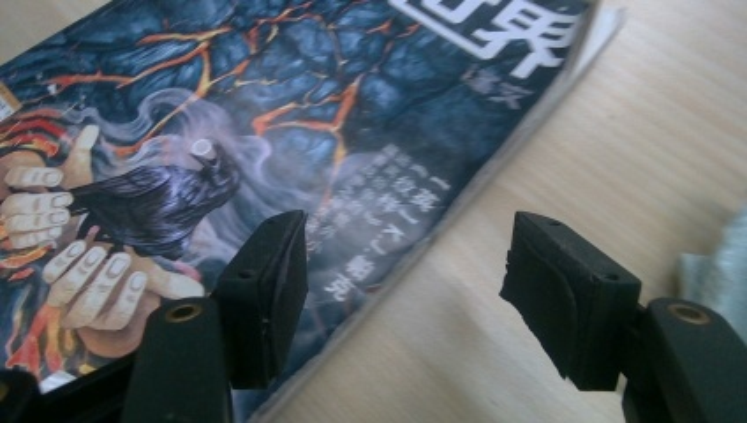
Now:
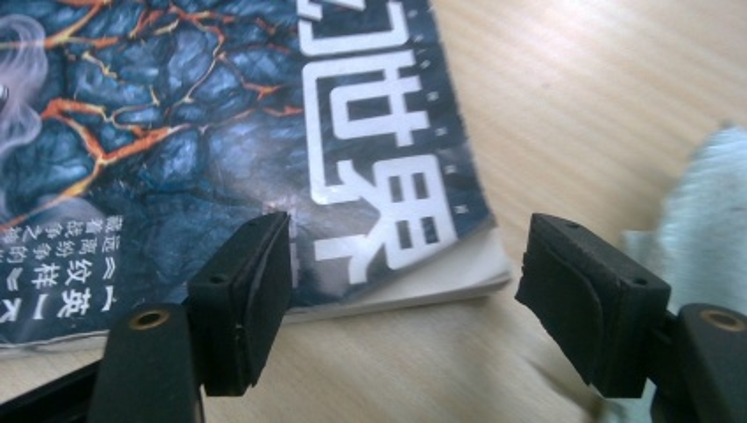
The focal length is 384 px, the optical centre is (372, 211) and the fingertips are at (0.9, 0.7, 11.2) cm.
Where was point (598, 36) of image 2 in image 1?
[661, 74]
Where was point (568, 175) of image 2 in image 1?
[629, 199]
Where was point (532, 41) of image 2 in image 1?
[601, 75]
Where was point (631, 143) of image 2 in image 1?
[690, 175]
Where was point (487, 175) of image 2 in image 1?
[555, 194]
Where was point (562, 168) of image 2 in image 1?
[624, 193]
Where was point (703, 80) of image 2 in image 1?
out of view
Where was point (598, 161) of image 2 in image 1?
[657, 189]
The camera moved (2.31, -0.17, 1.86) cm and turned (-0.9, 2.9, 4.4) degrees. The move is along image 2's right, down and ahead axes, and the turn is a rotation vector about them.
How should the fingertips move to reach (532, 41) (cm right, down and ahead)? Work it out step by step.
In image 1: (601, 75)
Lens distortion: small
With the camera's turn undone = (601, 75) rotated by (0.9, -2.9, -4.4) degrees = (566, 56)
Shift in x = 566 - 532 = 34 px
Pixels from centre = 566 - 372 = 194 px
Depth = (focal length × move right - pixels from centre × move ahead) / shift = (384 × 2.31 - 194 × 1.86) / 34 = (887.04 - 360.84) / 34 = 526.2 / 34 = 15.5 cm
Right of the camera = (x - centre x) × depth / focal length = (532 - 372) × 15.5 / 384 = 6.5 cm
Down from the camera = (y - centre y) × depth / focal length = (41 - 211) × 15.5 / 384 = -6.9 cm
Offset = (right, down, depth) - fingertips = (6.5, -6.9, 15.5) - (0.9, 0.7, 11.2) = (5.6, -7.6, 4.3) cm
Would closing now pinch that exact spot? no
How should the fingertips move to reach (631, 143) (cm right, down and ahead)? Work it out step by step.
In image 1: (690, 175)
Lens distortion: small
With the camera's turn undone = (690, 175) rotated by (0.9, -2.9, -4.4) degrees = (655, 148)
Shift in x = 655 - 631 = 24 px
Pixels from centre = 655 - 372 = 283 px
Depth = (focal length × move right - pixels from centre × move ahead) / shift = (384 × 2.31 - 283 × 1.86) / 24 = (887.04 - 526.38) / 24 = 360.66 / 24 = 15.0 cm
Right of the camera = (x - centre x) × depth / focal length = (631 - 372) × 15.0 / 384 = 10.1 cm
Down from the camera = (y - centre y) × depth / focal length = (143 - 211) × 15.0 / 384 = -2.7 cm
Offset = (right, down, depth) - fingertips = (10.1, -2.7, 15.0) - (0.9, 0.7, 11.2) = (9.2, -3.4, 3.8) cm
Would closing now pinch that exact spot? no
